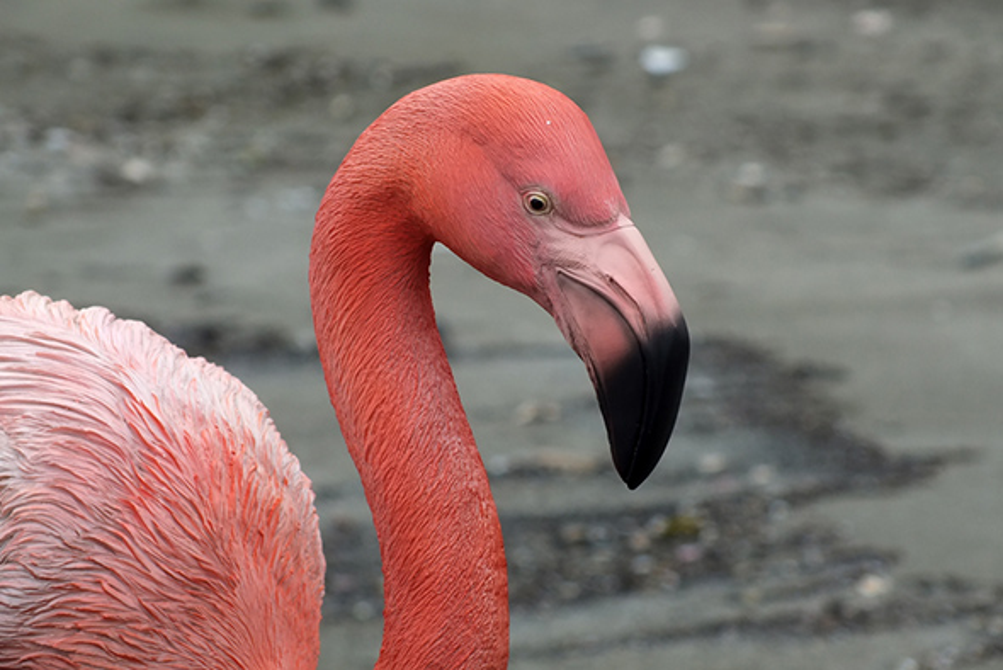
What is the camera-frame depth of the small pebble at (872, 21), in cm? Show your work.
Edge pixels: (852, 21), (893, 21)
Physical span across the view ~ 5.7 cm
Span in pixels = 893 - 852 = 41 px
Focal length ~ 11180 px
Depth = focal length * physical span / span in pixels = 11180 * 5.7 / 41 = 1554.3 cm
